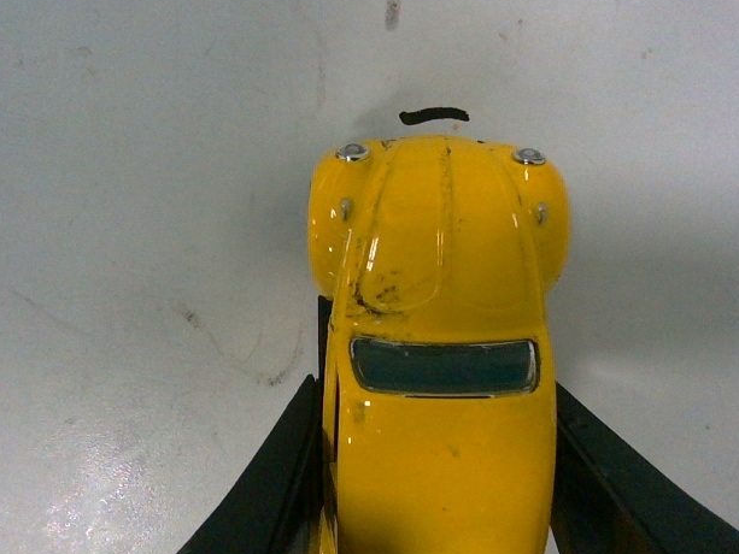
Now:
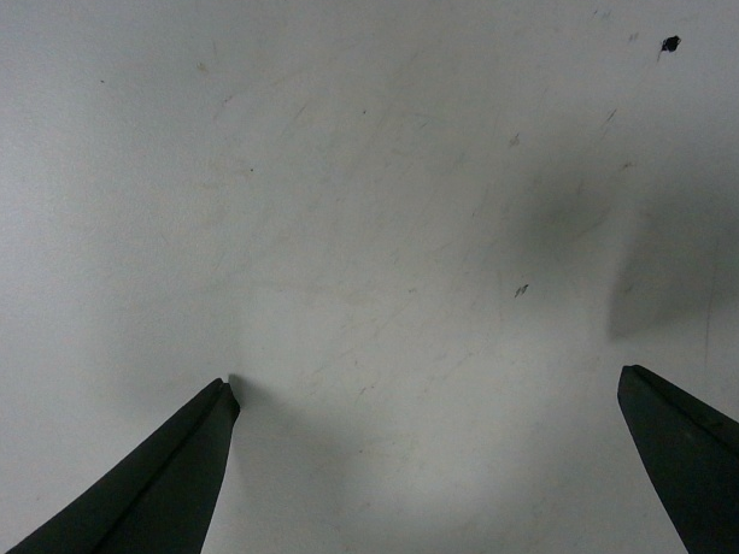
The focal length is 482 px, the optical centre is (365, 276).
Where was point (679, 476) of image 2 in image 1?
on the gripper
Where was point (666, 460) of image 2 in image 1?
on the gripper
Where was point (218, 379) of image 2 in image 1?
on the gripper
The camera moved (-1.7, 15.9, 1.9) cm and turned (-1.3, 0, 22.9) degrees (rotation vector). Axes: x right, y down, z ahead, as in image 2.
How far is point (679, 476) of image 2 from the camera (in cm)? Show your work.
Same point in image 1: it moves with the camera, so can't triangulate
Estimated depth ≈ 8.2 cm
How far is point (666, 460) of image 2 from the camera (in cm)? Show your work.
Same point in image 1: it moves with the camera, so can't triangulate
Estimated depth ≈ 8.5 cm
